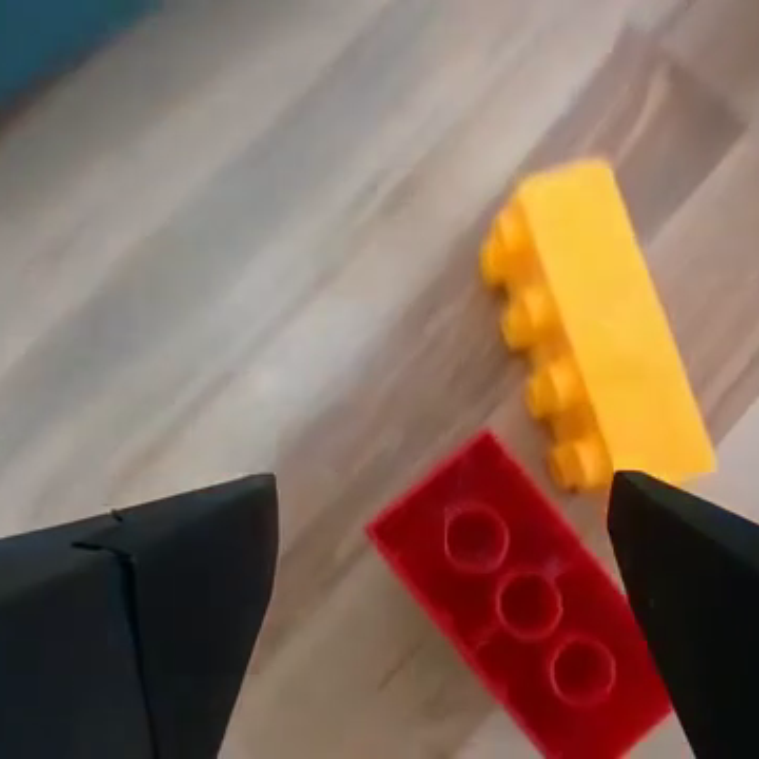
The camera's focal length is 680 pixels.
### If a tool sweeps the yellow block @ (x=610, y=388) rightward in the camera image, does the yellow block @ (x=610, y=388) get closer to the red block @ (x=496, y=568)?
no

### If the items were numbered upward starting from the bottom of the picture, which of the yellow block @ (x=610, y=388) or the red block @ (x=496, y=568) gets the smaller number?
the red block

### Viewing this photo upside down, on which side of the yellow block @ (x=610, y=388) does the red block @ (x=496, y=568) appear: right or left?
right

